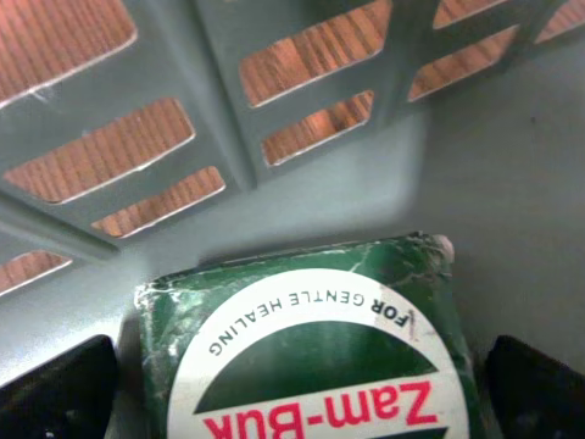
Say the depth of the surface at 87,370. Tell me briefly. Approximately 3.3in.
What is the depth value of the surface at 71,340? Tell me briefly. Looks like 3.7in.
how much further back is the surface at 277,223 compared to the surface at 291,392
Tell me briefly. Roughly 1.0in farther from the camera.
